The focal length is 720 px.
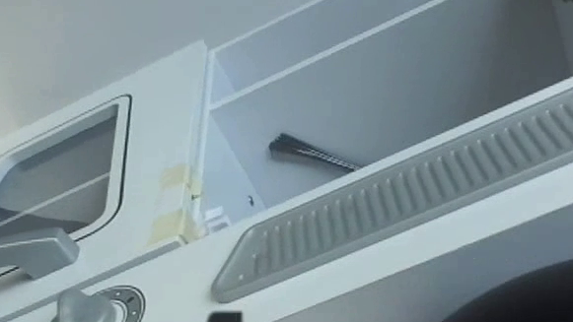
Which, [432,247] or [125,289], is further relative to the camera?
[125,289]

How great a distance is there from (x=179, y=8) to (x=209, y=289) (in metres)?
0.41

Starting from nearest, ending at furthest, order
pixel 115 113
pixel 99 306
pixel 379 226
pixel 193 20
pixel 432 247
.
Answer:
pixel 432 247
pixel 379 226
pixel 99 306
pixel 115 113
pixel 193 20

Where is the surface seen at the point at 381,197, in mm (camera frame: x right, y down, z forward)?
(40, 15, 302)

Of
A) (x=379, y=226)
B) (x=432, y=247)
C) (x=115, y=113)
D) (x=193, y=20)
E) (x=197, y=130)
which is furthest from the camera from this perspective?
(x=193, y=20)

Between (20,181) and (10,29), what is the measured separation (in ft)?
0.52

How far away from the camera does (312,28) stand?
1.989 ft

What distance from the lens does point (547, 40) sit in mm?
491

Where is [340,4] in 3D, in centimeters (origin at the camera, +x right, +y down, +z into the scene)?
(4.4, -12.5, 59.8)

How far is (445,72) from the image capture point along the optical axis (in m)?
0.51

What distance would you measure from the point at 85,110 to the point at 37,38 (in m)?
0.12

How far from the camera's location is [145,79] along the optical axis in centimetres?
59.7

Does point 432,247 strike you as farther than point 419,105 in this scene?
No

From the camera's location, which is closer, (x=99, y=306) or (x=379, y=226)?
(x=379, y=226)

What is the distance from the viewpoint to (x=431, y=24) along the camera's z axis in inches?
19.35

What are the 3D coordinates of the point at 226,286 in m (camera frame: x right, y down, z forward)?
(-0.025, 0.051, 0.294)

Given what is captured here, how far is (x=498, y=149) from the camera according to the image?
293 mm

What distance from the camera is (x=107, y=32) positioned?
2.208 ft

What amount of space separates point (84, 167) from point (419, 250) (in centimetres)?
39.5

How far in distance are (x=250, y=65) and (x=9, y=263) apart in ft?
0.97

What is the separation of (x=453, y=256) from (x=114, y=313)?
15.2cm

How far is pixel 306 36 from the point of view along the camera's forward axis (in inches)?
24.01

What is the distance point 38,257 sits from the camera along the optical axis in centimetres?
38.3
